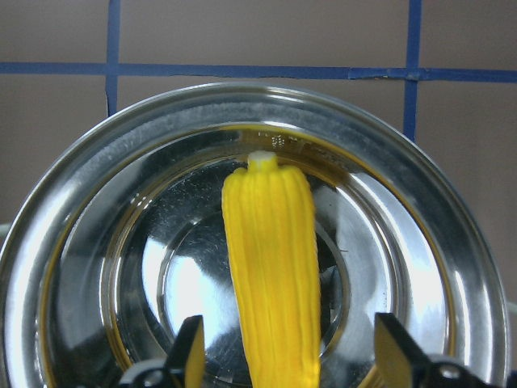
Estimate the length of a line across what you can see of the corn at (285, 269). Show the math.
Actual size ≈ 5.1 cm
Endpoints: (231, 273), (317, 267)
Size in the image = √((317 − 231)² + (273 − 267)²) = 86 px
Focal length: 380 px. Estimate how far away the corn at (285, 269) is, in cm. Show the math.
Depth = focal length × actual size ÷ size in the image = 380 × 5.1 ÷ 86 = 22.5 cm
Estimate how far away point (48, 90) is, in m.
0.310
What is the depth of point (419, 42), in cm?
29.8
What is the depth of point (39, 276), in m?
0.185
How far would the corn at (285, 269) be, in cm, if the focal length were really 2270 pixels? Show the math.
Depth = focal length × actual size ÷ size in the image = 2270 × 5.1 ÷ 86 = 134.6 cm
